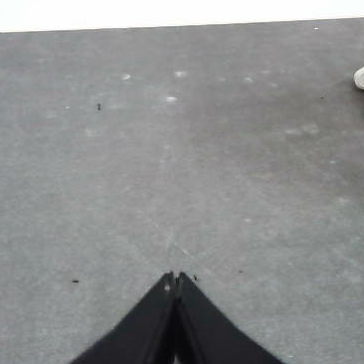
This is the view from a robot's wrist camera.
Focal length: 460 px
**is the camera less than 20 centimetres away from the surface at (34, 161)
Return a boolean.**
False

